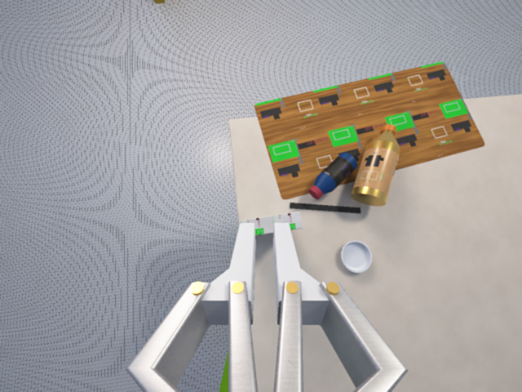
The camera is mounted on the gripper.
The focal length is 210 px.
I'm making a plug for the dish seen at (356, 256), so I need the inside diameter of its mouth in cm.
Approximately 6.0 cm.
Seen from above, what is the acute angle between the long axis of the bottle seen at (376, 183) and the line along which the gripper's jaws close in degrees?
Approximately 68 degrees.
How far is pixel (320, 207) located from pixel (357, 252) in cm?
Approximately 12.5 cm.
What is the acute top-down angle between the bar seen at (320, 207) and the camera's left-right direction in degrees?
Approximately 4 degrees.
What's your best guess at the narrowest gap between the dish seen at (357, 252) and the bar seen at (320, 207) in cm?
Approximately 6.1 cm.
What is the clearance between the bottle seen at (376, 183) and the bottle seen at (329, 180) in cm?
Approximately 0.6 cm.
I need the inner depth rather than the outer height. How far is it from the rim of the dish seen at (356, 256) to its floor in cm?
Approximately 1.1 cm.
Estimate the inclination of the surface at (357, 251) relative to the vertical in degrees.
Approximately 90 degrees.
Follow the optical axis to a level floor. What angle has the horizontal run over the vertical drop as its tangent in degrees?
Approximately 11 degrees.
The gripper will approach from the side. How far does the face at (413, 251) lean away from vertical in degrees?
Approximately 90 degrees.
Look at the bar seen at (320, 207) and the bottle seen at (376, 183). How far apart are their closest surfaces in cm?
Approximately 1.1 cm.
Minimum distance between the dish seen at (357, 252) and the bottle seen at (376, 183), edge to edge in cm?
Approximately 8.5 cm.
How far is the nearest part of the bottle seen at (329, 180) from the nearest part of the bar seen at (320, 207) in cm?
Approximately 1.4 cm.
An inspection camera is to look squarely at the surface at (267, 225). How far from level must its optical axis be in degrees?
Approximately 90 degrees.
